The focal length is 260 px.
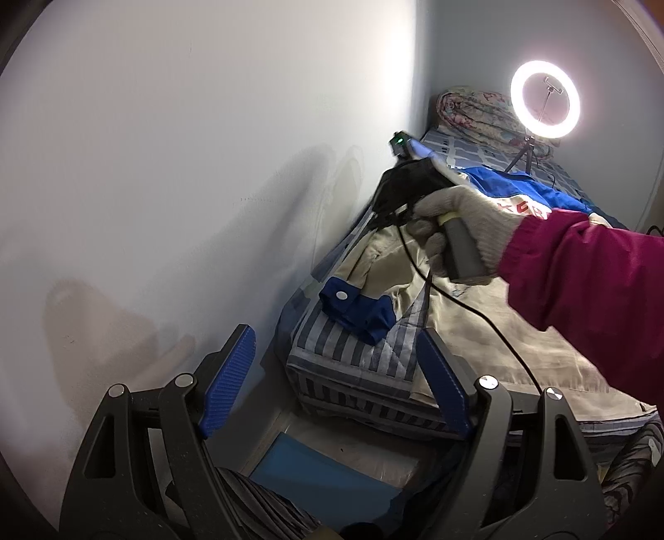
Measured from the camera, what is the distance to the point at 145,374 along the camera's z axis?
149mm

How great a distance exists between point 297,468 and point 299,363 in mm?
282

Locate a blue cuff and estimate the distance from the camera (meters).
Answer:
(357, 310), 0.318 meters

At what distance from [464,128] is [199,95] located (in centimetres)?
141.8

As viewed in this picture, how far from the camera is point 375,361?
284 mm

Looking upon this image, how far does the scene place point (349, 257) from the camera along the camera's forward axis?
0.383 meters

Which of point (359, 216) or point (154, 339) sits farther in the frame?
point (359, 216)

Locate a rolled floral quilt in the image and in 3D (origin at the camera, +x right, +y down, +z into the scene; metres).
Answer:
(477, 112), at (0.787, -0.811, 1.007)

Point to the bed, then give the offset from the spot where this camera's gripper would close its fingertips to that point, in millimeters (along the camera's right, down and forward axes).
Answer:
(353, 366), offset (27, 86, 154)

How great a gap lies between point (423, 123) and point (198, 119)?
121.6 cm

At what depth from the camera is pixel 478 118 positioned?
1.026 m

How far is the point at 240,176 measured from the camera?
0.195 meters

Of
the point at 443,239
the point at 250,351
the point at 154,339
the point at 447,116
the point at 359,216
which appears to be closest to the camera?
the point at 250,351

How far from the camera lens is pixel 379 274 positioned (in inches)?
13.98

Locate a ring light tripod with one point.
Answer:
(529, 147)

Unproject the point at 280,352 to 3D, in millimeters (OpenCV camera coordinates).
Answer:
(-73, 129, 352)

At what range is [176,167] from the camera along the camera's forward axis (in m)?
0.134

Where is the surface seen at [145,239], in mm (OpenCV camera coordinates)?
(-119, -16, 131)

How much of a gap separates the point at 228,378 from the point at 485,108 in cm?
151.6

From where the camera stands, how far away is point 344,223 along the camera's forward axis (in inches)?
18.38

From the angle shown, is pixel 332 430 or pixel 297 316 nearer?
pixel 297 316

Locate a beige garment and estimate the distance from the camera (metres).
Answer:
(477,332), 0.288 metres
